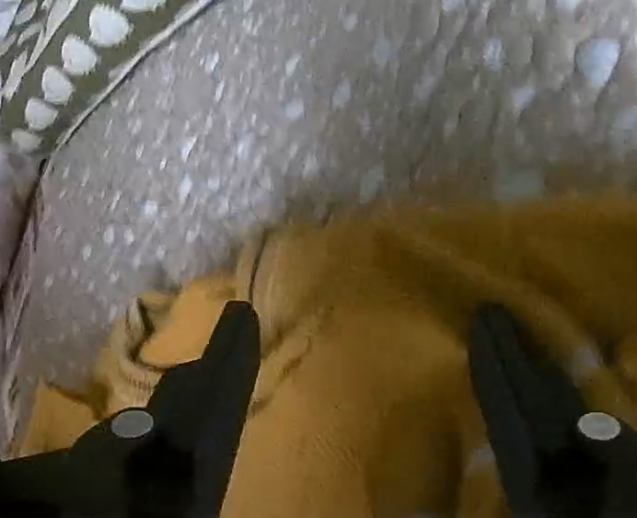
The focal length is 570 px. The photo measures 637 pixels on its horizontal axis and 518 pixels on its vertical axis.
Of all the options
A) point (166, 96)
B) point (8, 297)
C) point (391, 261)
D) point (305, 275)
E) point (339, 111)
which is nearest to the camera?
point (391, 261)

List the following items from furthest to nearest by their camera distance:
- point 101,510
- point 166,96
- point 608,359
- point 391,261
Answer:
point 166,96
point 391,261
point 608,359
point 101,510

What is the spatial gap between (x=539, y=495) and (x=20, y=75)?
20.32 inches

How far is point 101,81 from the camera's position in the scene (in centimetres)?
42.7

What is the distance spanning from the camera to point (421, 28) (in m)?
0.209

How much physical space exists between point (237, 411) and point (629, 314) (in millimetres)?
87

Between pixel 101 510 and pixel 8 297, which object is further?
pixel 8 297

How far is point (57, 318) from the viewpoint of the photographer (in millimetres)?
426

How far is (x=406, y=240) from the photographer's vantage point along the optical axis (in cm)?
15.5

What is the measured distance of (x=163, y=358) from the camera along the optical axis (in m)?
0.251

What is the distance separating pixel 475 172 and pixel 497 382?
9.9 centimetres

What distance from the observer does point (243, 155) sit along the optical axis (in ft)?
0.935

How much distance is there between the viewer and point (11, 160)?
1.873 feet

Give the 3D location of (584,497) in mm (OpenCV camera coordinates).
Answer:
(37, 36, 70)

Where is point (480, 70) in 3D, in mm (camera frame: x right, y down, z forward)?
(57, -65, 183)

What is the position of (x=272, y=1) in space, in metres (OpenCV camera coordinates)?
(-0.029, -0.150, 0.306)

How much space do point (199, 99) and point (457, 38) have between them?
0.195m

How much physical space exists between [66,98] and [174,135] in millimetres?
163

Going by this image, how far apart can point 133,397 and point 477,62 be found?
0.220 m

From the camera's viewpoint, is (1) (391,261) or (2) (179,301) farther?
(2) (179,301)

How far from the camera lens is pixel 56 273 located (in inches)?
17.96

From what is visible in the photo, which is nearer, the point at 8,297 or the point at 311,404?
the point at 311,404

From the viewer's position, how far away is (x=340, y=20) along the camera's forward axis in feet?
0.830
